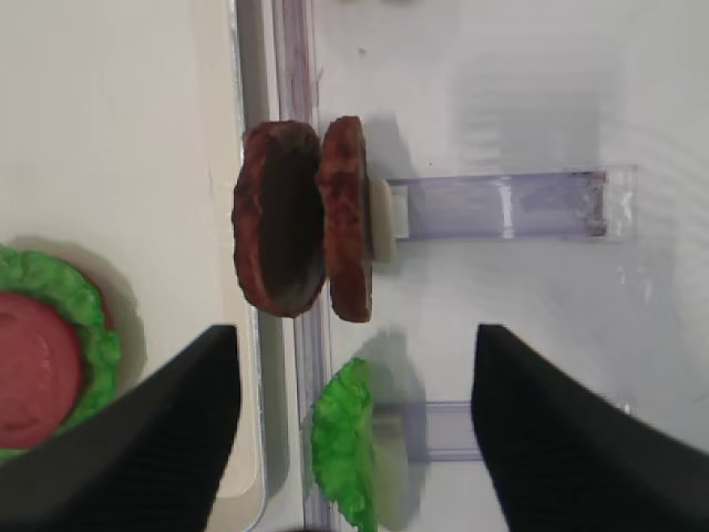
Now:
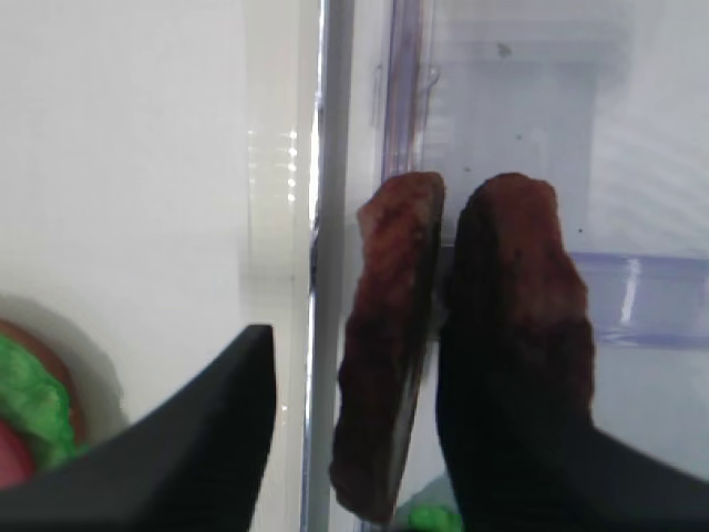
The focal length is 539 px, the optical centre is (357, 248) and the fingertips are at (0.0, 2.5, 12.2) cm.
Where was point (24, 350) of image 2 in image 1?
[71, 268]
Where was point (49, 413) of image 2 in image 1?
[88, 308]
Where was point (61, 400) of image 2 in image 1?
[95, 298]
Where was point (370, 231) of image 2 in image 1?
[245, 141]
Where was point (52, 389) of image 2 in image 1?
[89, 292]
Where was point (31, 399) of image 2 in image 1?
[76, 301]
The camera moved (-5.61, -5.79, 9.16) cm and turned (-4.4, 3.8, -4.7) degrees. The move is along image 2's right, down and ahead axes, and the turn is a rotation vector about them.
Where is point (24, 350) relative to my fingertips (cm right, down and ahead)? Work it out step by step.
Same point in image 1: (71, 268)
Lens distortion: small
With the camera's turn undone = (71, 268) rotated by (4.4, -3.8, 4.7) degrees = (24, 201)
Shift in y = 201 - 350 = -149 px
Pixels from centre = 201 - 248 = -47 px
Depth = (focal length × move down - pixels from centre × move ahead) / shift = (539 × (-5.79) - (-47) × 9.16) / (-149) = (-3120.81 - (-430.52)) / (-149) = -2690.29 / (-149) = 18.1 cm
Right of the camera ≈ -11.0 cm
Down from the camera ≈ 3.4 cm
Offset = (right, down, depth) - fingertips = (-11.0, 3.4, 18.1) - (0.0, 2.5, 12.2) = (-11.0, 0.9, 5.9) cm
Between the fingers? no
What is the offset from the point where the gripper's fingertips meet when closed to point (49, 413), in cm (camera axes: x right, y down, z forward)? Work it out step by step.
Same point in image 1: (88, 308)
Lens distortion: small
With the camera's turn undone = (88, 308) rotated by (4.4, -3.8, 4.7) degrees = (41, 243)
Shift in y = 243 - 413 = -170 px
Pixels from centre = 243 - 248 = -5 px
Depth = (focal length × move down - pixels from centre × move ahead) / shift = (539 × (-5.79) - (-5) × 9.16) / (-170) = (-3120.81 - (-45.8)) / (-170) = -3075.01 / (-170) = 18.1 cm
Right of the camera = (x - centre x) × depth / focal length = (49 - 357) × 18.1 / 539 = -10.3 cm
Down from the camera = (y - centre y) × depth / focal length = (413 - 248) × 18.1 / 539 = 5.5 cm
Offset = (right, down, depth) - fingertips = (-10.3, 5.5, 18.1) - (0.0, 2.5, 12.2) = (-10.3, 3.0, 5.9) cm
Between the fingers? no
